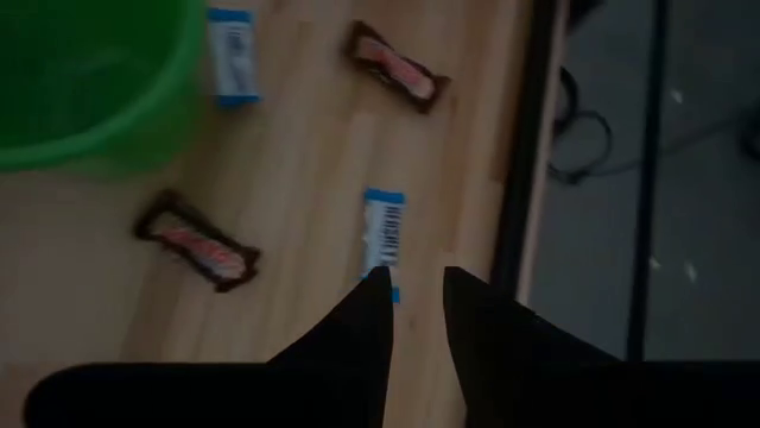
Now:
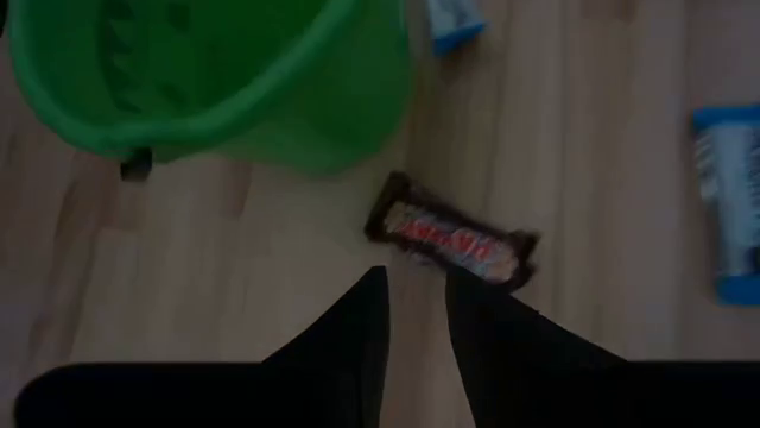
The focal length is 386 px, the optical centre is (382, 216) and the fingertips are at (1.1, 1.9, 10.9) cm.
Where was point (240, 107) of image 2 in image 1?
[70, 151]
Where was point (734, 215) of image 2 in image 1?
[370, 251]
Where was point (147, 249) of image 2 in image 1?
out of view
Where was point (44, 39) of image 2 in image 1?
out of view
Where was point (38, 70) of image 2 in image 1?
out of view
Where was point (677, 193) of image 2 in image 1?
[350, 235]
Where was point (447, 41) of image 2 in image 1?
[228, 99]
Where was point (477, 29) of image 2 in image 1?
[253, 98]
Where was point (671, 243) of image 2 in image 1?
[341, 263]
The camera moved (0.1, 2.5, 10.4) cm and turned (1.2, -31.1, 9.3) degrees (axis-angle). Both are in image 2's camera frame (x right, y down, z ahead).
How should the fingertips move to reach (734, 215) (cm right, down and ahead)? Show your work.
In image 1: (370, 251)
Lens distortion: small
Corrected for the turn = (370, 251) rotated by (-1.2, 31.1, -9.3) degrees = (606, 248)
Shift in x = 606 - 734 = -128 px
Pixels from centre = 606 - 382 = 224 px
Depth = (focal length * move right - pixels from centre * move ahead) / shift = (386 * 0.1 - 224 * 10.4) / (-128) = (38.6 - 2329.6) / (-128) = -2291 / (-128) = 17.9 cm
Right of the camera ≈ 16.5 cm
Down from the camera ≈ 0.0 cm
Offset = (right, down, depth) - fingertips = (16.5, 0.0, 17.9) - (1.1, 1.9, 10.9) = (15.4, -1.9, 7.0) cm
Between the fingers? no
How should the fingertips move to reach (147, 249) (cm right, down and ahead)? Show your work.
In image 1: out of view, so can't triangulate
Depth by eye ≈ 28.6 cm
Right of the camera ≈ -17.6 cm
Down from the camera ≈ 2.4 cm
Offset = (right, down, depth) - fingertips = (-17.6, 2.4, 28.6) - (1.1, 1.9, 10.9) = (-18.7, 0.5, 17.7) cm
Between the fingers? no
